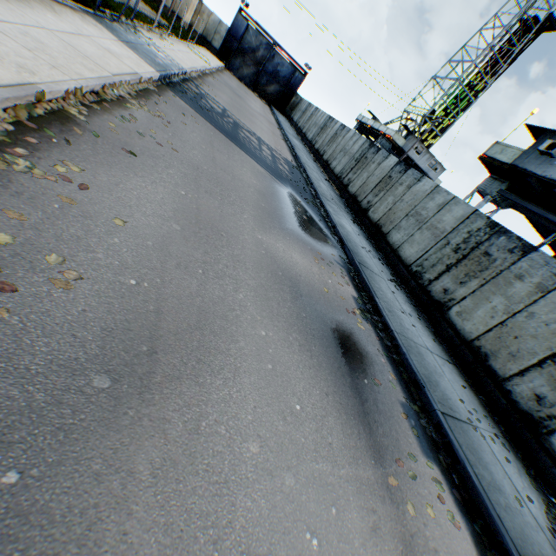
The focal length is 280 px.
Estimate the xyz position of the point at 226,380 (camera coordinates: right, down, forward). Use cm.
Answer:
(-53, 105, 284)

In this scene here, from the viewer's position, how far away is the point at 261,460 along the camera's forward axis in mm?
2490

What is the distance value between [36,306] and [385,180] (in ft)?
50.2

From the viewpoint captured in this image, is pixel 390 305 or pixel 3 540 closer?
pixel 3 540

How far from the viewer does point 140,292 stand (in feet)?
9.64

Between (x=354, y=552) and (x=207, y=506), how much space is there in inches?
58.2

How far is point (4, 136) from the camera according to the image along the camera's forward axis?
3.27 metres

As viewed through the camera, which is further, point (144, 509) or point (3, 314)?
point (3, 314)

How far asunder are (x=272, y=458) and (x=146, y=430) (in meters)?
1.17

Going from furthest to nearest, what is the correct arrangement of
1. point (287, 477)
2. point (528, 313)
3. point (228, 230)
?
point (528, 313)
point (228, 230)
point (287, 477)

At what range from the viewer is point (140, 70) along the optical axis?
8.32 meters

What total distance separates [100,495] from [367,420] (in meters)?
3.22

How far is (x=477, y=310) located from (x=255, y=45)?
142ft

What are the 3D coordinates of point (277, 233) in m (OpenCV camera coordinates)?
(-0.01, -1.07, 6.67)

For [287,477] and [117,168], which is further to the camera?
[117,168]

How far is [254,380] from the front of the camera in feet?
10.1

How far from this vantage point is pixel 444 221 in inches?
404

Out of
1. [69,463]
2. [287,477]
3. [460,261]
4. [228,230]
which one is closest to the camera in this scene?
[69,463]

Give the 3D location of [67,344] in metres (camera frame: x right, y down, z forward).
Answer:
(-1.64, 0.52, 2.16)

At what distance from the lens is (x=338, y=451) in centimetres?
312

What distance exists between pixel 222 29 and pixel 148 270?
45028 millimetres

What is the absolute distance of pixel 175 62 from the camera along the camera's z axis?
13.4 metres

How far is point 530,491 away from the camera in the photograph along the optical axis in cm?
504
